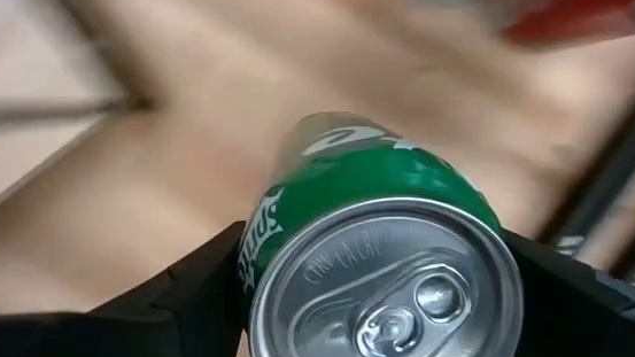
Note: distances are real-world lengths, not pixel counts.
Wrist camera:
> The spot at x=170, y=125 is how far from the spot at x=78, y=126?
5 cm
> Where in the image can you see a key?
I can't tell, because I don't see any key.
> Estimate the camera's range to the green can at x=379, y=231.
7 cm
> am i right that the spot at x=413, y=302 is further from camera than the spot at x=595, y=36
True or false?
False
